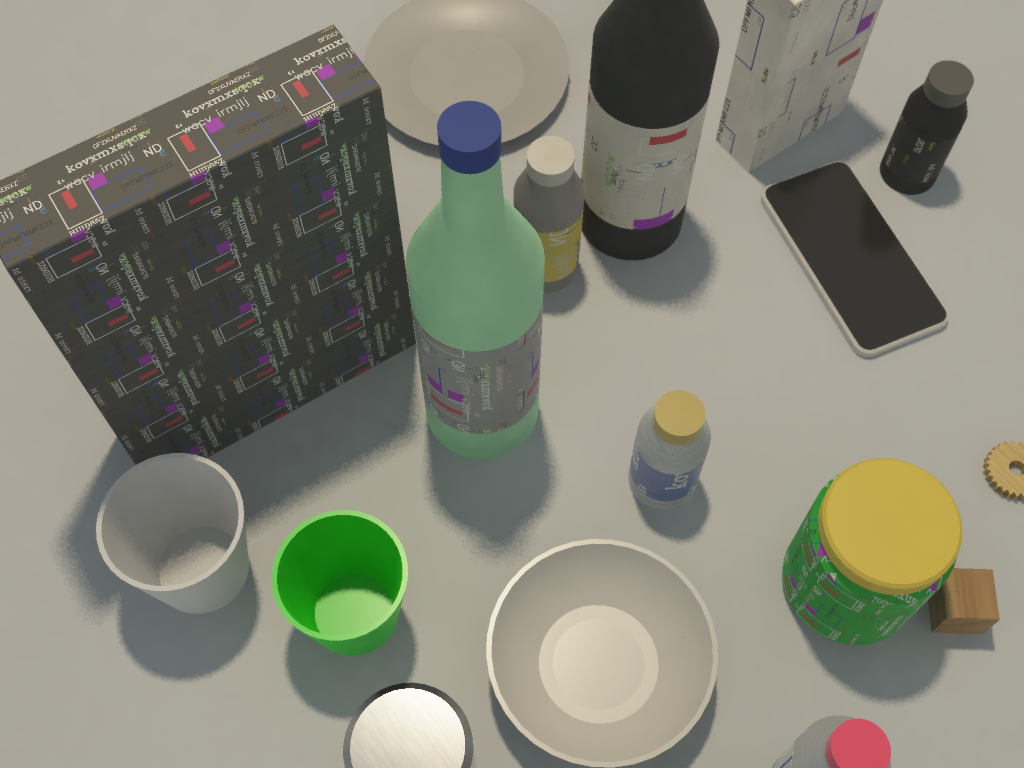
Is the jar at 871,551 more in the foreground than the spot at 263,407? Yes
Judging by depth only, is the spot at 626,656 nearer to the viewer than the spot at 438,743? No
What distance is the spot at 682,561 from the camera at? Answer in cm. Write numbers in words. Eighty-two centimetres
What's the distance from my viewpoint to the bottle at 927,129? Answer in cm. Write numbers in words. Eighty-eight centimetres
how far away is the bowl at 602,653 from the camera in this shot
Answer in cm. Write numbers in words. Seventy-nine centimetres
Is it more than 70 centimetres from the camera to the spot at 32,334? Yes
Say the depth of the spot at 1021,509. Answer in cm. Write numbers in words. Eighty-three centimetres
